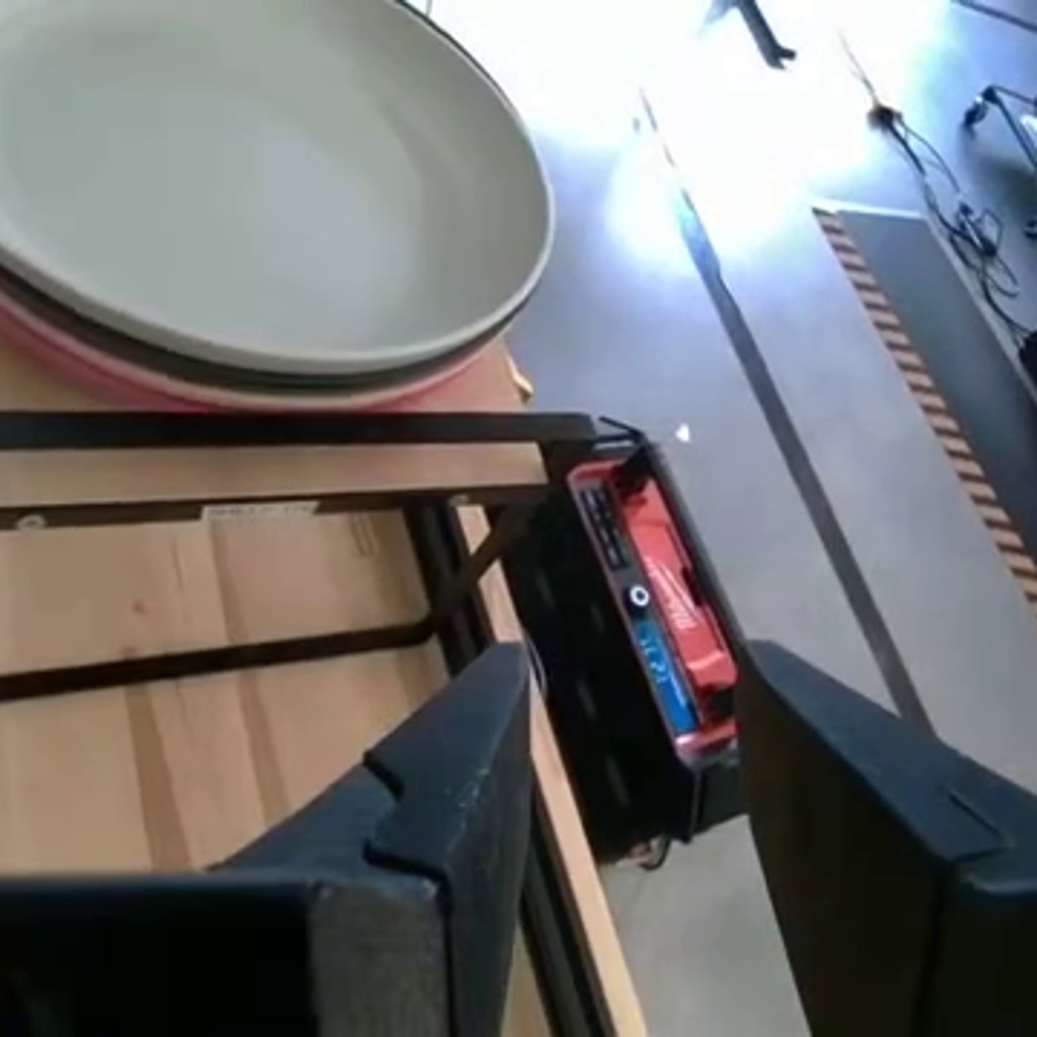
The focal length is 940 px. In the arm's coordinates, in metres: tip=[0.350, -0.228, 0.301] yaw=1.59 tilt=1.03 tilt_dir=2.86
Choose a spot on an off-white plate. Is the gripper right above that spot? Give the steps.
Off-white plate: pixel (243, 171)
Going straight down, the gripper lands at: (205, 996)
Error right in the image ~ -0.063 m, ignoring height (the point only appears right of the landing spot because of the viewpoint)
Error up in the image ~ 0.212 m
Image right, in the arm's axes = (cos(yaw), sin(yaw)) = (cos(1.59), sin(1.59)) = (-0.019, 1.000)
Image up, in the arm's axes = (-sin(yaw), cos(yaw)) = (-1.000, -0.019)
Move = error right * image right + error up * image up = -0.063 * (-0.019, 1.000) + 0.212 * (-1.000, -0.019) = (-0.211, -0.067) m
New position = tip + move = (0.350, -0.228) + (-0.211, -0.067) = (0.139, -0.295) m
Distance to move = sqrt((-0.211)**2 + (-0.067)**2) = 0.221 m
Lined up (within 0.02 m)? 0.221 >= 0.02, so no
